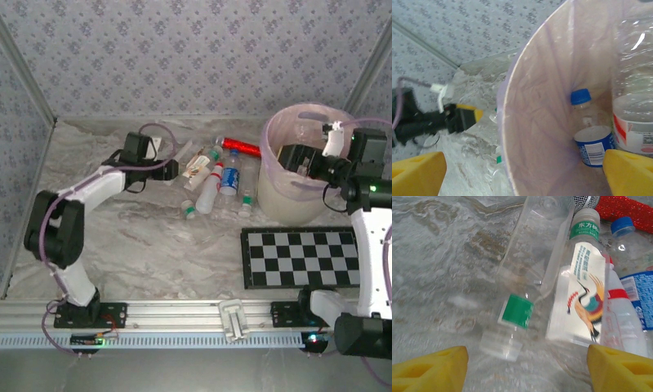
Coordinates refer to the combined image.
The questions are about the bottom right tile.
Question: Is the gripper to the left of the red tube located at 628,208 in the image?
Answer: Yep

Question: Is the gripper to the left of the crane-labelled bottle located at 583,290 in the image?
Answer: Yep

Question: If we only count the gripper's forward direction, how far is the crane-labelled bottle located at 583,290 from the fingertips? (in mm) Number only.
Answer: 88

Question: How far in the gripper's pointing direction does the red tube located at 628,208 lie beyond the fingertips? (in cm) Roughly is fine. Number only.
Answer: 23

